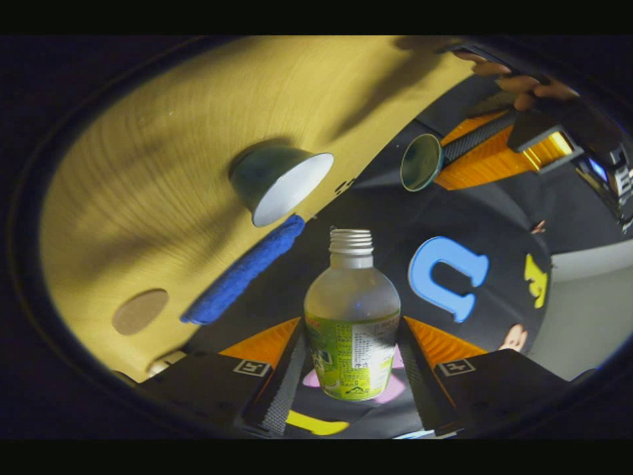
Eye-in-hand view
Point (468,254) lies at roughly 55 centimetres from the camera.
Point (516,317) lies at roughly 45 centimetres from the camera.
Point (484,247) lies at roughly 57 centimetres from the camera.
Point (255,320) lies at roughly 52 centimetres from the camera.
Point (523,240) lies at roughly 58 centimetres from the camera.
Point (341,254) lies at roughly 13 centimetres from the camera.
